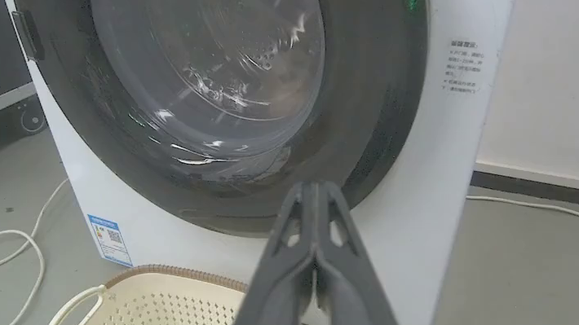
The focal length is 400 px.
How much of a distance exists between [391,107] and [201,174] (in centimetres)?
26.0

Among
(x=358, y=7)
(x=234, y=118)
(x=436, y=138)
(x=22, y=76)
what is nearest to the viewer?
(x=358, y=7)

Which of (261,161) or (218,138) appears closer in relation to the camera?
(261,161)

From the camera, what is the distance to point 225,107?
53.0 cm

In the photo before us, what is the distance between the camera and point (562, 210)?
89.1cm

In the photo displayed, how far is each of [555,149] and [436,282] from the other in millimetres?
588

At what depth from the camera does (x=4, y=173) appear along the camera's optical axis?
1144 mm

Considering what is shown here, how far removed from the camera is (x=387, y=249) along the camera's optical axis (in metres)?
0.492

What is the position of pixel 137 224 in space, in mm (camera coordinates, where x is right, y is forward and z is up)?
(-255, 676, -104)

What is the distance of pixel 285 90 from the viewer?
0.473m

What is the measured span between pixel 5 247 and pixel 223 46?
0.742 meters

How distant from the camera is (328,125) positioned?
39.2 cm

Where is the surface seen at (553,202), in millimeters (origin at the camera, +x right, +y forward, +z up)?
(627, 913, -95)

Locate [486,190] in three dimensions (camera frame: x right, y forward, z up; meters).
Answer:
(0.489, 0.967, -0.069)

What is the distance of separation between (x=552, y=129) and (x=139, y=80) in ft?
2.743

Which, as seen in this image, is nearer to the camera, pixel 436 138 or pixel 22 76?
pixel 436 138

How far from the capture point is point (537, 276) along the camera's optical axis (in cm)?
73.8

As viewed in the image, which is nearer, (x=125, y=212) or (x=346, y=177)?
(x=346, y=177)

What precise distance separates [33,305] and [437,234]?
720 millimetres

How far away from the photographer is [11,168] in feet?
3.828

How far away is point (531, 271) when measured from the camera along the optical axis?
74.9 centimetres

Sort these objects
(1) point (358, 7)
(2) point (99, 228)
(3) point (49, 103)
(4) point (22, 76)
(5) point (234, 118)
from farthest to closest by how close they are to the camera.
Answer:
(4) point (22, 76) > (2) point (99, 228) > (3) point (49, 103) > (5) point (234, 118) > (1) point (358, 7)

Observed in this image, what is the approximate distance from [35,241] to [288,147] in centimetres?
73.9
